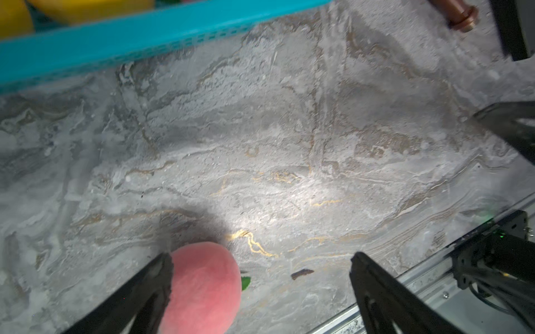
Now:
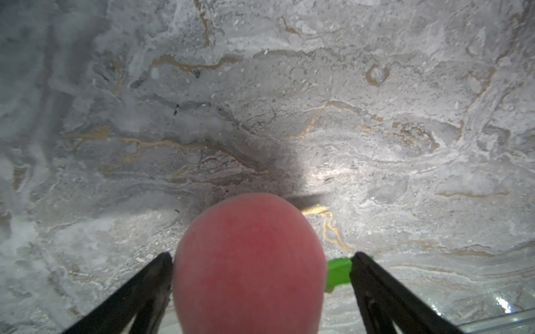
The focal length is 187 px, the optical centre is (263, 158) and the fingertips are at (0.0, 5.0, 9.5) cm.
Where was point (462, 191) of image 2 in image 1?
[327, 200]
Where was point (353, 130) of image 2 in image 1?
[249, 181]
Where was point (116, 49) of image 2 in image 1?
[105, 171]
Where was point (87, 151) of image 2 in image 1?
[87, 231]
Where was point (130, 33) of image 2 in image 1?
[113, 162]
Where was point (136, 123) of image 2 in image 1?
[118, 207]
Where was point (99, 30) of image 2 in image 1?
[95, 164]
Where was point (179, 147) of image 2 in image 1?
[146, 215]
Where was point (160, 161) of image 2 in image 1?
[134, 227]
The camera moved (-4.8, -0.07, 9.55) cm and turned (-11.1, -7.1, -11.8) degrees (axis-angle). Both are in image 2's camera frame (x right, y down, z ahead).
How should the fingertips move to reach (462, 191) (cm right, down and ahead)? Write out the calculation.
In image 1: (327, 200)
Lens distortion: small
Corrected for the turn = (327, 200) rotated by (11.1, 7.1, 11.8) degrees = (345, 179)
Shift in x = 345 - 462 = -117 px
Pixels from centre = 345 - 263 = 82 px
Depth = (focal length * move right - pixels from centre * move ahead) / shift = (187 * (-4.8) - 82 * 9.55) / (-117) = (-897.6 - 783.1) / (-117) = -1680.7 / (-117) = 14.4 cm
Right of the camera ~ 15.4 cm
Down from the camera ~ 2.4 cm
Offset = (right, down, depth) - fingertips = (15.4, 2.4, 14.4) - (0.0, 5.0, 9.5) = (15.4, -2.6, 4.9) cm
Would closing now pinch that exact spot? no
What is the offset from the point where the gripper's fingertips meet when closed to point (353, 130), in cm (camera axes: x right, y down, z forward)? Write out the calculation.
In image 1: (249, 181)
Lens distortion: small
Corrected for the turn = (249, 181) rotated by (11.1, 7.1, 11.8) degrees = (271, 144)
Shift in x = 271 - 353 = -82 px
Pixels from centre = 271 - 263 = 8 px
Depth = (focal length * move right - pixels from centre * move ahead) / shift = (187 * (-4.8) - 8 * 9.55) / (-82) = (-897.6 - 76.4) / (-82) = -974 / (-82) = 11.9 cm
Right of the camera = (x - centre x) * depth / focal length = (353 - 263) * 11.9 / 187 = 5.7 cm
Down from the camera = (y - centre y) * depth / focal length = (130 - 158) * 11.9 / 187 = -1.8 cm
Offset = (right, down, depth) - fingertips = (5.7, -1.8, 11.9) - (0.0, 5.0, 9.5) = (5.7, -6.8, 2.4) cm
Would closing now pinch that exact spot? no
